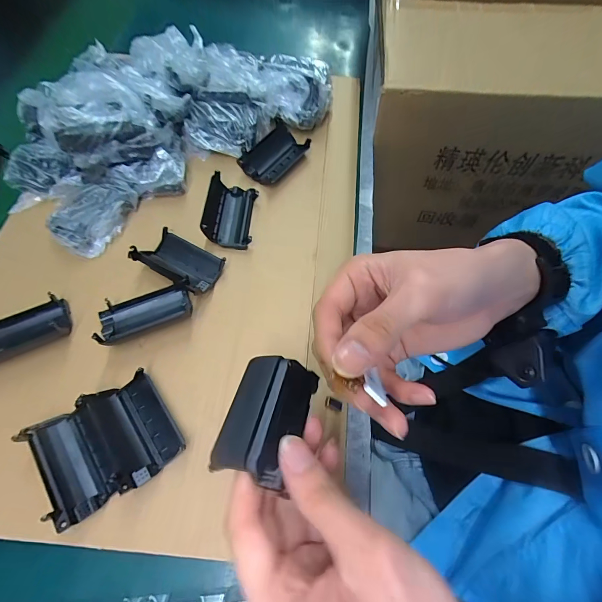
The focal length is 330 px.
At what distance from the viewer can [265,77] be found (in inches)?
13.72

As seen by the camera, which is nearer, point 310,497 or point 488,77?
point 310,497

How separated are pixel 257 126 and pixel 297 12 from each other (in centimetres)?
34.8

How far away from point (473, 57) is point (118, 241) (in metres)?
0.487

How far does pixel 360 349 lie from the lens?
16.0cm

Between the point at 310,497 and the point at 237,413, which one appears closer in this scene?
the point at 310,497

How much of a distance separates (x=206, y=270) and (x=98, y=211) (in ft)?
0.375

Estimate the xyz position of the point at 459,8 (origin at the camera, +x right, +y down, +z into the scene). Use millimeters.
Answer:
(179, -330, 371)

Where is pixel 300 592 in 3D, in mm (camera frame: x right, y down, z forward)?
(0, 119, 134)

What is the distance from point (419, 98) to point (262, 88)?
0.515ft

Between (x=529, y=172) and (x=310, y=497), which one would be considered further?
(x=529, y=172)

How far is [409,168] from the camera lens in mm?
401

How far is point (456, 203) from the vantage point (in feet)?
1.450

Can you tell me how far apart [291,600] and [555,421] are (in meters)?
0.299

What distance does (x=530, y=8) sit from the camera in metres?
0.371

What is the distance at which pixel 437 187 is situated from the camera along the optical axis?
425mm

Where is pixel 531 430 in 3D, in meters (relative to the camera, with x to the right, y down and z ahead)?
(0.218, 0.123, 0.311)

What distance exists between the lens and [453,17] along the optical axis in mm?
376

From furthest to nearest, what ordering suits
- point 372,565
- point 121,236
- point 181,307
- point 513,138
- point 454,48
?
point 454,48 → point 513,138 → point 121,236 → point 181,307 → point 372,565

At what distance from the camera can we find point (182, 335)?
0.280 metres

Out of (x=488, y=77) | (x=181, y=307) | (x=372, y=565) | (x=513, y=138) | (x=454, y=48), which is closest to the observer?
(x=372, y=565)

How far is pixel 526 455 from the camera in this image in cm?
29.7

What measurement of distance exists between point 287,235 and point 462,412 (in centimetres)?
26.6
